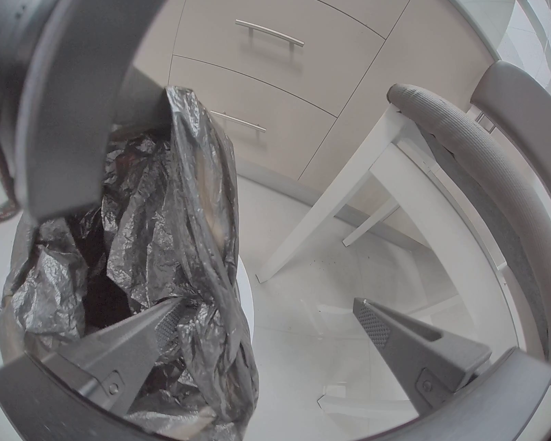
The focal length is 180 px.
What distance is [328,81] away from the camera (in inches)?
13.00

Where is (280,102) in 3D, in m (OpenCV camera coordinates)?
(0.015, -0.288, 0.382)

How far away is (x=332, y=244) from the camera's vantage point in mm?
615

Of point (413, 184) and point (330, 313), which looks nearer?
point (413, 184)

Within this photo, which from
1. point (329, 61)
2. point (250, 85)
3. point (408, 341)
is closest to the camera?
point (408, 341)

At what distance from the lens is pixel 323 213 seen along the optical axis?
0.241 m

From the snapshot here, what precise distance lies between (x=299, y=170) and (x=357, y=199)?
228mm

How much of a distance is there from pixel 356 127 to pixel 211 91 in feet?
1.268

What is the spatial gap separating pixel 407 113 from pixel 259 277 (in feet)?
1.346

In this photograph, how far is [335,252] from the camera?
1.962 feet

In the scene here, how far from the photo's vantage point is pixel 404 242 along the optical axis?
793 millimetres

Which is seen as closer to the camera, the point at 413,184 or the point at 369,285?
the point at 413,184

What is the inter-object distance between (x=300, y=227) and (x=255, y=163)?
0.320 metres

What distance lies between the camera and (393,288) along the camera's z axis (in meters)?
0.613

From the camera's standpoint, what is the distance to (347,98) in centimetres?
35.3

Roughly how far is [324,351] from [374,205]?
485mm

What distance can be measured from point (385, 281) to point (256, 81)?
2.597 feet

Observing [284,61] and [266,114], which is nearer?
[284,61]

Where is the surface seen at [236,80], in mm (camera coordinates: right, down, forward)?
(-92, -336, 347)

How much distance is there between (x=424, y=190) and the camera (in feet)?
0.447

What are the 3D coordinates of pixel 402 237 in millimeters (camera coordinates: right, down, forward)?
(631, 90, 768)

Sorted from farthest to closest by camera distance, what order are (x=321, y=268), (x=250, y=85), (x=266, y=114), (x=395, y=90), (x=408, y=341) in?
(x=321, y=268) > (x=266, y=114) > (x=250, y=85) > (x=395, y=90) > (x=408, y=341)

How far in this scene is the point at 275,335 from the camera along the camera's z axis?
14.09 inches
